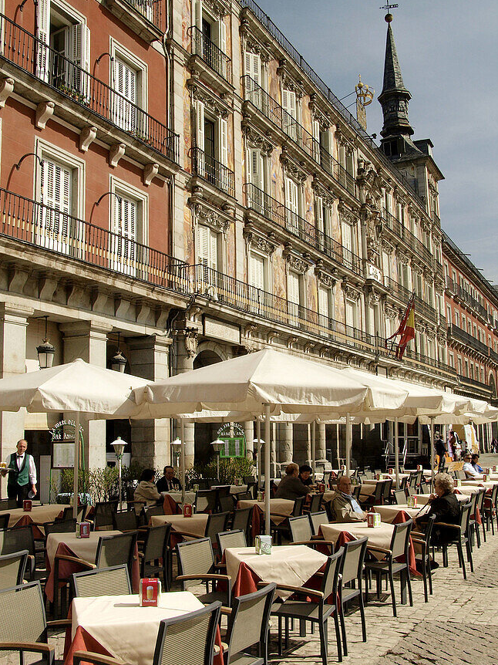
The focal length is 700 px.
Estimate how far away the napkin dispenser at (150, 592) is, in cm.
452.7
